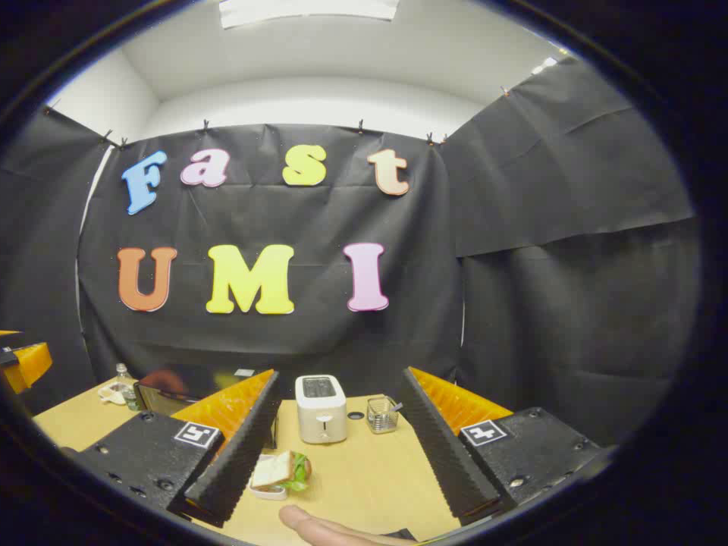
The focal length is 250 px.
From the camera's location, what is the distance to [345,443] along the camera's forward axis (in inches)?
19.21

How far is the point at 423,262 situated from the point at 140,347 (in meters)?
1.269

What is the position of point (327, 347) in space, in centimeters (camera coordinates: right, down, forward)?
(-13.4, 32.2, 87.1)

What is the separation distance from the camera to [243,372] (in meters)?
0.589

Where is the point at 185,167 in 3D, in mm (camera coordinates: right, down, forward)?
(-797, -572, 788)

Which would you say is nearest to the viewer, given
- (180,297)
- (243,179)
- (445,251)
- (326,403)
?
(326,403)

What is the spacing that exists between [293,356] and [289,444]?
0.415 meters

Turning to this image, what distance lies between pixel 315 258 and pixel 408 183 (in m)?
0.603

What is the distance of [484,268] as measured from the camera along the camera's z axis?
0.906 metres

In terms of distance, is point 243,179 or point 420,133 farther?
point 420,133

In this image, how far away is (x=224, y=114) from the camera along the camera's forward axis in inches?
35.58

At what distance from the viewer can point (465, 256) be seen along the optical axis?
101.2cm

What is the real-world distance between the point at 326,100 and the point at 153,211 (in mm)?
1258

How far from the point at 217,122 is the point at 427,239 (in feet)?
4.276

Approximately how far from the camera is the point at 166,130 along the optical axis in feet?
2.396

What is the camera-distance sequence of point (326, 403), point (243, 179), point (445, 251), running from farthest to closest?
point (445, 251) > point (243, 179) > point (326, 403)

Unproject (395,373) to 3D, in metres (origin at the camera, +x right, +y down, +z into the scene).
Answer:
(0.143, 0.472, 0.929)

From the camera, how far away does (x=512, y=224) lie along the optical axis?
75.0cm

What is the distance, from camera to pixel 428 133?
1203 mm

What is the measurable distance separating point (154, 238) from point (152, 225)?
6.9 cm

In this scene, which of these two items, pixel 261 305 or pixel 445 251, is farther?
pixel 445 251

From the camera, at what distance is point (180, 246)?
0.762m

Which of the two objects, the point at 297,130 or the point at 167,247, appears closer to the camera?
the point at 167,247
